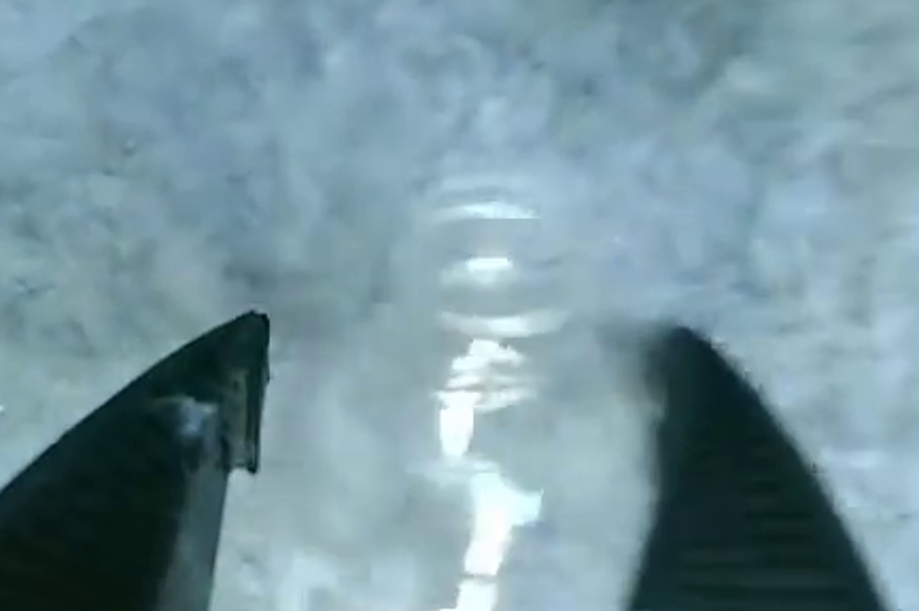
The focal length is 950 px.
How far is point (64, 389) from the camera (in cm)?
13.3
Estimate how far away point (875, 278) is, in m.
0.110
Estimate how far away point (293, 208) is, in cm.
11.4
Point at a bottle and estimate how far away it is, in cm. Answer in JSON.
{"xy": [429, 431], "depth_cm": 12.9}
